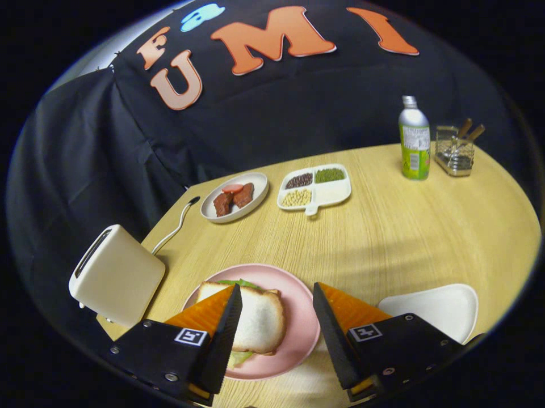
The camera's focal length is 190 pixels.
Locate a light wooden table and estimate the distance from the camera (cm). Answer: (418, 238), 20.5 cm
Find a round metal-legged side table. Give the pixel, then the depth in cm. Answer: Can't see any round metal-legged side table.
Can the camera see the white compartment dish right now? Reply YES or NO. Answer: YES.
